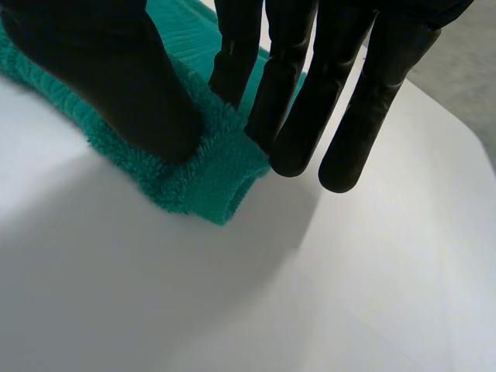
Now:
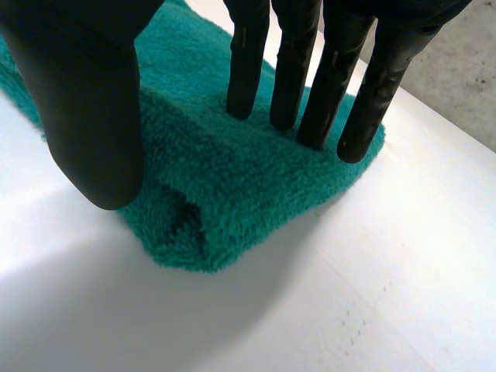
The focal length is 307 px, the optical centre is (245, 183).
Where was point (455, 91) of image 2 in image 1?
out of view
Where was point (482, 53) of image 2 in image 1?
out of view
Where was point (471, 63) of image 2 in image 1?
out of view
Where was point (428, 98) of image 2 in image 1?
out of view
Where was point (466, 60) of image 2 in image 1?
out of view
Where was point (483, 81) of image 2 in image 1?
out of view
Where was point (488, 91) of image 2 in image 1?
out of view
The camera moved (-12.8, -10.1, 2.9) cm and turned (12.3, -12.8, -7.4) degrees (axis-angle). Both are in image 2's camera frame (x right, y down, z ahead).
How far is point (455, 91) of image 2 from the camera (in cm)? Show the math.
Match in image 1: out of view, so can't triangulate
Depth by eye ≈ 53.9 cm
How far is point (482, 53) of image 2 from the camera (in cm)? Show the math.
Match in image 1: out of view, so can't triangulate
Depth by eye ≈ 50.2 cm
